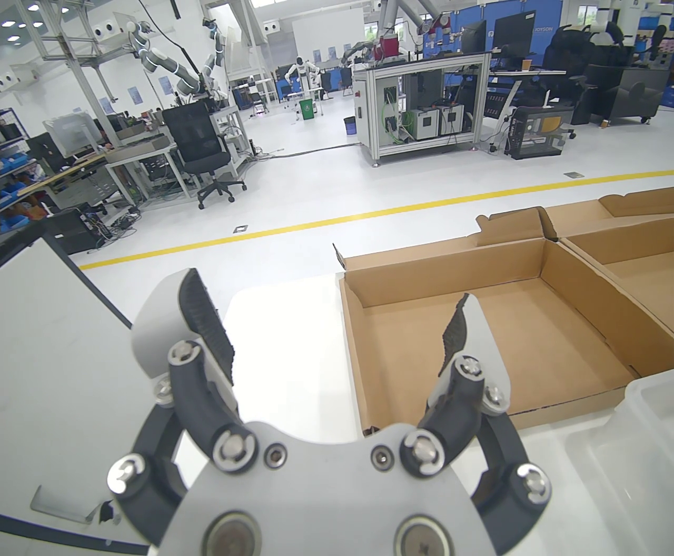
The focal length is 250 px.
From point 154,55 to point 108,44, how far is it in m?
1.280

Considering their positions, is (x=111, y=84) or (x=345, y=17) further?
(x=345, y=17)

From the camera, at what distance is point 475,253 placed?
374 millimetres

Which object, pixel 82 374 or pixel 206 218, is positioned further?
pixel 206 218

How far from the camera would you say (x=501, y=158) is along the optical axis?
2.470m

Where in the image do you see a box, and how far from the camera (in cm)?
(400, 368), 31.5 cm

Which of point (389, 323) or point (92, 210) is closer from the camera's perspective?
point (389, 323)

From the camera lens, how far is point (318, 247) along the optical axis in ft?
6.041

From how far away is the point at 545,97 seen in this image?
2278 mm

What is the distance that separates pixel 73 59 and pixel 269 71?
394.3 cm

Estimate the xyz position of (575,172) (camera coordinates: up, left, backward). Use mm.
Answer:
(958, -2177, -2058)

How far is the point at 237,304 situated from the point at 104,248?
309.8cm

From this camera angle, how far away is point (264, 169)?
3.526 m

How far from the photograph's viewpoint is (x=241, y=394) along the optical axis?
0.332m

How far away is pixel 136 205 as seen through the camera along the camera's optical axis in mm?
3312

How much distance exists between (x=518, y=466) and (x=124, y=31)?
462.9 centimetres

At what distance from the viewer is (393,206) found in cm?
211.2

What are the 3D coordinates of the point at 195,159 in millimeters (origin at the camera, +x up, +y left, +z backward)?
(1371, 1501, -2768)
